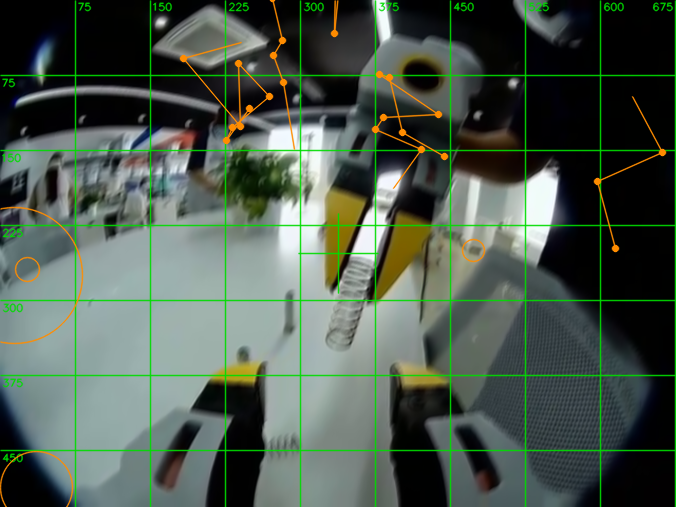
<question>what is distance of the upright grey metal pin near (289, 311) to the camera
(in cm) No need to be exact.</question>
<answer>29</answer>
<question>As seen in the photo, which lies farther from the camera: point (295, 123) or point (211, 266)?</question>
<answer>point (295, 123)</answer>
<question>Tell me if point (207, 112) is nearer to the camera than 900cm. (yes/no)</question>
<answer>Yes.</answer>
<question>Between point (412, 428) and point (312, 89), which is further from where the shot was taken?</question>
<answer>point (312, 89)</answer>
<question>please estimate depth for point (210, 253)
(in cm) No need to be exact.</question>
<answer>56</answer>
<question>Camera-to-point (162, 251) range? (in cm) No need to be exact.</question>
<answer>54</answer>
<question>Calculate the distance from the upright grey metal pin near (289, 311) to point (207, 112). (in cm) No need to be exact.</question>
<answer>594</answer>
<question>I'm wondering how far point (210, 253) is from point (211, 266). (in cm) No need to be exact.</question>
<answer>11</answer>
